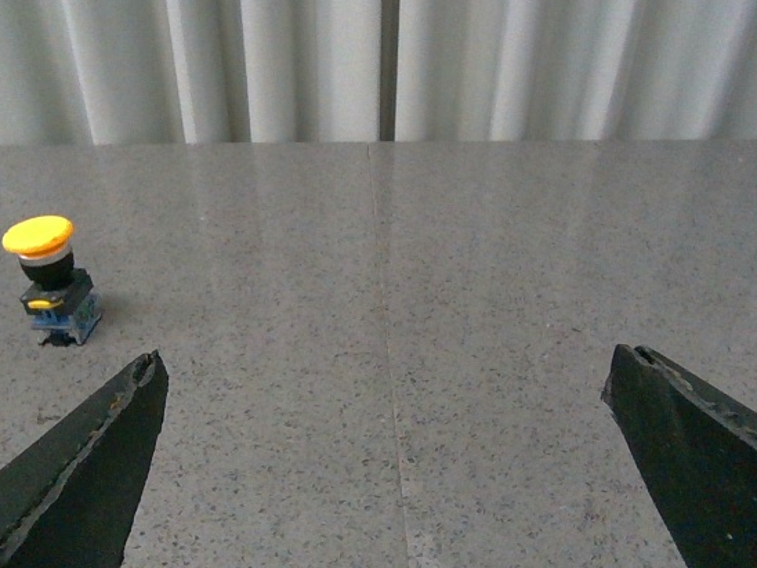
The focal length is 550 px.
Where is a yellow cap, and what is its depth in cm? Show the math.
Location: (36, 237)
Opposite edges: (3, 236), (69, 236)
Span in pixels = 69 − 3 = 66 px
Real span ≈ 3.8 cm
Depth = focal length × real span / span in pixels = 550 × 3.8 / 66 = 31.7 cm
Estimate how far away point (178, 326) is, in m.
0.36
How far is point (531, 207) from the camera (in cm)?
50.4
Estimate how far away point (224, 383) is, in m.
0.32
